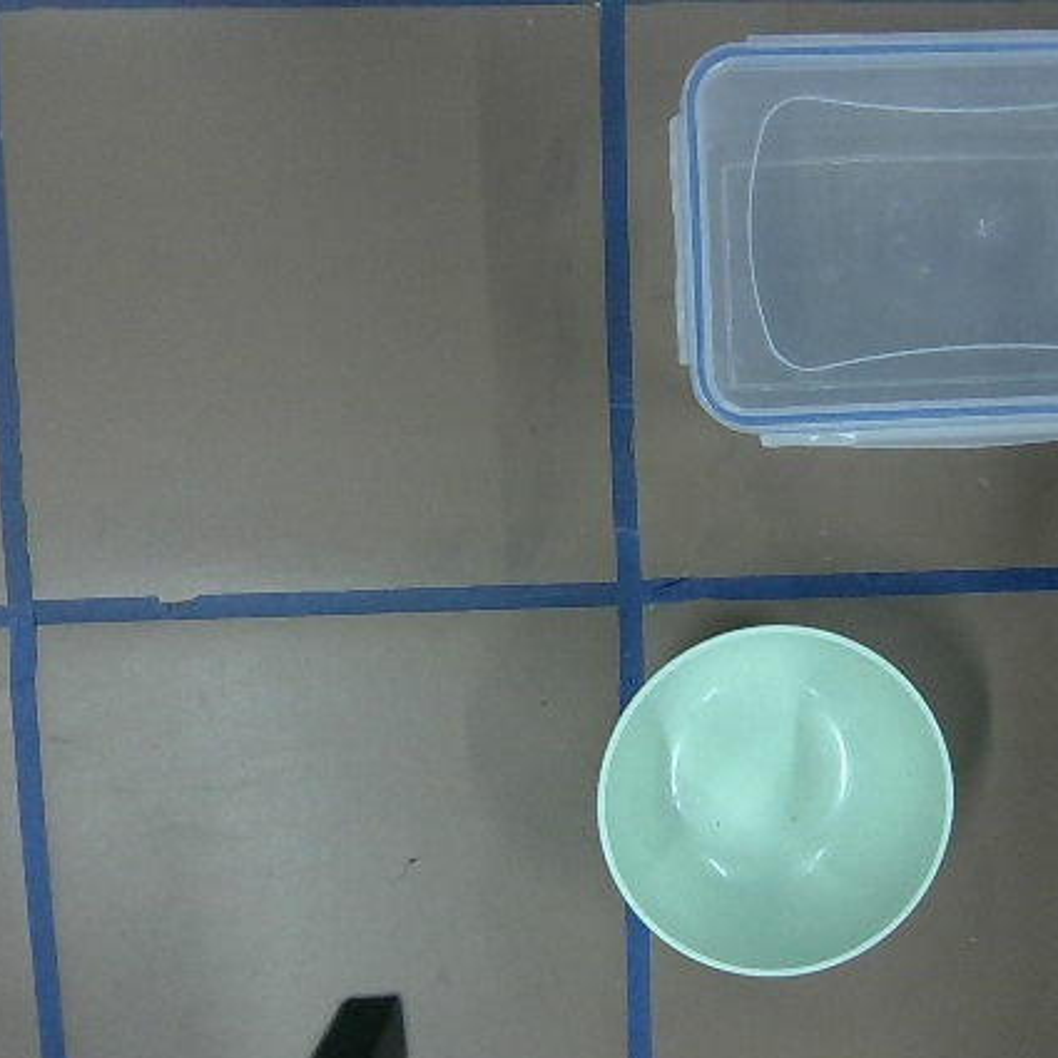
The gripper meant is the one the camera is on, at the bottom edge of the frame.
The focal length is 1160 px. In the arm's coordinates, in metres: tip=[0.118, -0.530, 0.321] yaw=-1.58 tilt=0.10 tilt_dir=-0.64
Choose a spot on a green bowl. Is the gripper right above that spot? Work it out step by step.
Green bowl: pixel (777, 772)
Going straight down, the gripper lands at: (655, 721)
Offset right in the image ≈ 0.050 m
Offset up in the image ≈ -0.027 m
Image right, in the arm's axes = (cos(yaw), sin(yaw)) = (cos(-1.58), sin(-1.58)) = (-0.009, -1.000)
Image up, in the arm's axes = (-sin(yaw), cos(yaw)) = (1.000, -0.009)
Move = offset right · image right + offset up · image up = 0.050 · (-0.009, -1.000) + (-0.027) · (1.000, -0.009) = (-0.027, -0.050) m
New position = tip + move = (0.118, -0.530) + (-0.027, -0.050) = (0.091, -0.580) m
Distance to move = √((-0.027)² + (-0.050)²) = 0.057 m
Lined up (within 0.02 m)? 0.057 ≥ 0.02, so no
